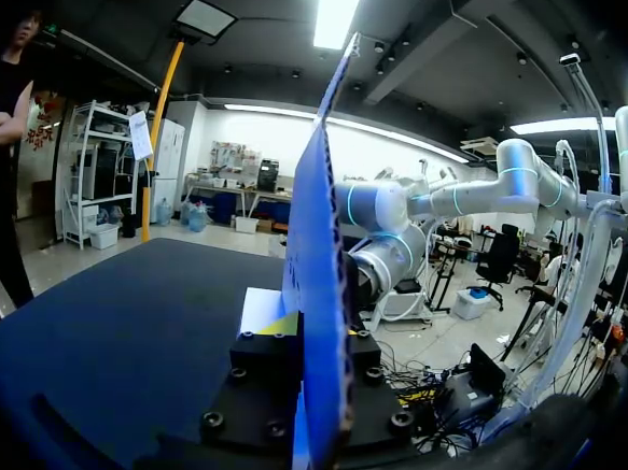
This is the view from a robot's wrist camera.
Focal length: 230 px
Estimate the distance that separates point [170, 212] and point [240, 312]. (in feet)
13.7 ft
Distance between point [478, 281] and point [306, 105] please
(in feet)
15.8 ft
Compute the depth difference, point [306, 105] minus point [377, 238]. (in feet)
12.2 ft
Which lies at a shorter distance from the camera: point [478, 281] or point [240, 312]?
Point [240, 312]
